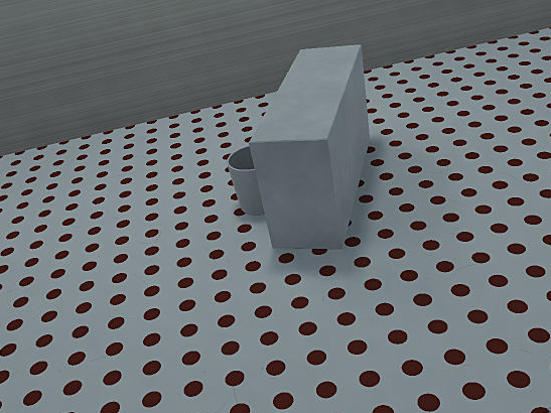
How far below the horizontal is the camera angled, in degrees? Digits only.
33
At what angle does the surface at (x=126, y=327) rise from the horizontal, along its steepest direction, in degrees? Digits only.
0
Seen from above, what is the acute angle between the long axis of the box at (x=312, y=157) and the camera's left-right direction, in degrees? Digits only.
76
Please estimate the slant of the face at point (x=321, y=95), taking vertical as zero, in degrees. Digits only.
90
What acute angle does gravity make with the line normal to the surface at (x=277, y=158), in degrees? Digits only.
90
